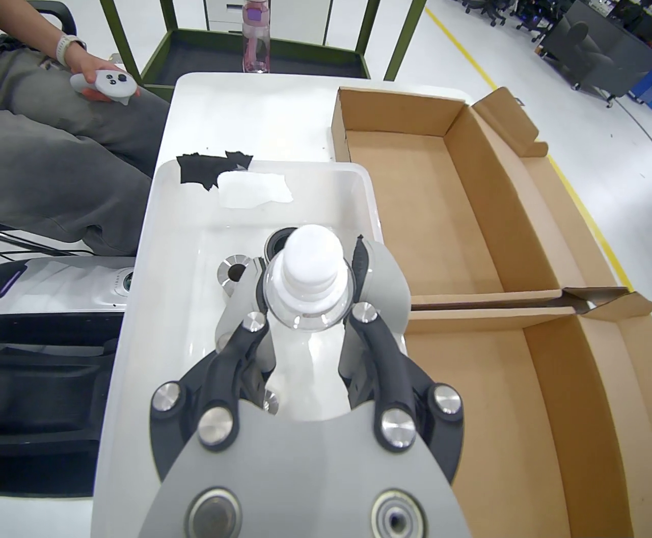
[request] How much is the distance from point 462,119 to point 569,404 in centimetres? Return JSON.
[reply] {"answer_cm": 41.6}
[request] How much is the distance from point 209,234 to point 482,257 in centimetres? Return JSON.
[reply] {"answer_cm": 36.6}
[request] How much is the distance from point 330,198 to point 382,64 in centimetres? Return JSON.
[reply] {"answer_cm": 210.4}
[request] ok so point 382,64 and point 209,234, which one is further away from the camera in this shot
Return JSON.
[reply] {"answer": "point 382,64"}
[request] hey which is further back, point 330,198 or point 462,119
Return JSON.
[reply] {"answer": "point 462,119"}
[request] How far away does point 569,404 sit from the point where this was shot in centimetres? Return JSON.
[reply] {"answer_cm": 23.3}
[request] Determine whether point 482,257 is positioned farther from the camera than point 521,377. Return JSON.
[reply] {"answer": true}
